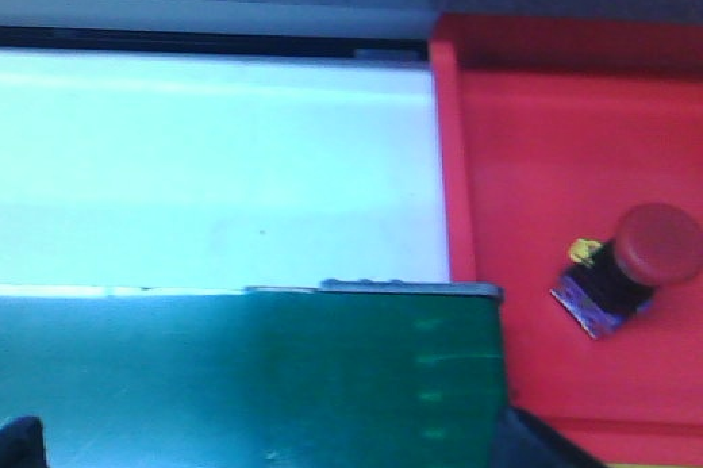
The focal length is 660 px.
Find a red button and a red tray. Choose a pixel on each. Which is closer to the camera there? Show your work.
Red button: pixel (659, 237), depth ≈ 29.0 cm
Red tray: pixel (572, 118), depth ≈ 40.0 cm
Comparison: 29.0 < 40.0
Closer to the camera: red button
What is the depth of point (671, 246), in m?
0.289
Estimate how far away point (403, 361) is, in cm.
27.7
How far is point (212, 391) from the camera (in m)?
0.272
